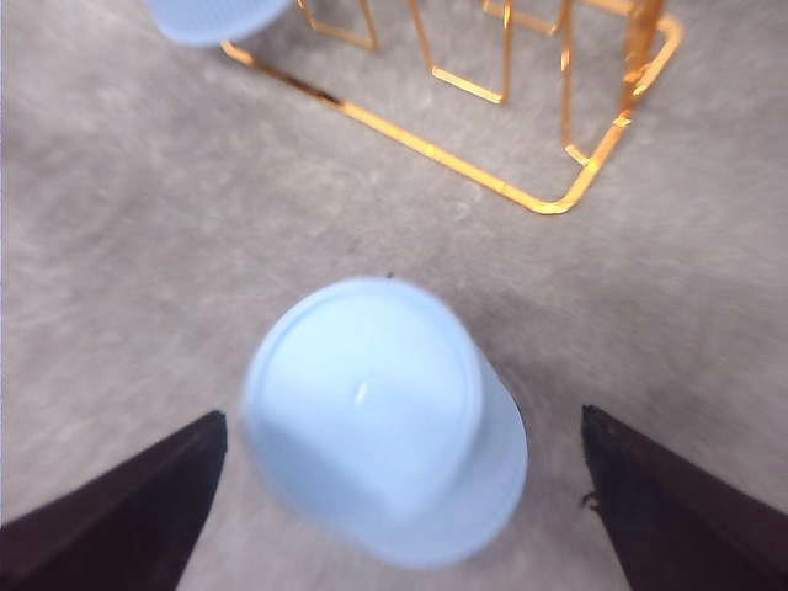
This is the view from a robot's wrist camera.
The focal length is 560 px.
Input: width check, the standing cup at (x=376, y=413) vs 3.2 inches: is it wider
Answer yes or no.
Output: no
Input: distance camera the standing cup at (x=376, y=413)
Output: 4.9 inches
